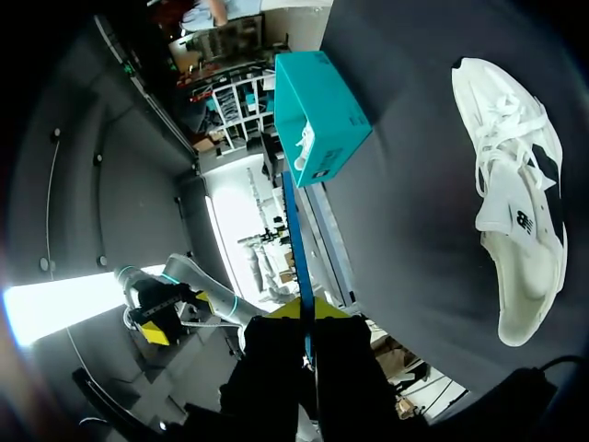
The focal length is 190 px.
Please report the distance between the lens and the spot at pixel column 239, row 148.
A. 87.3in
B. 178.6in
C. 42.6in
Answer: B
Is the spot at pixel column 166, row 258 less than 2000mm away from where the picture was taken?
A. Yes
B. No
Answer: B
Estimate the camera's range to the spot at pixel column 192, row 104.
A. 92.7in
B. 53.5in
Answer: A
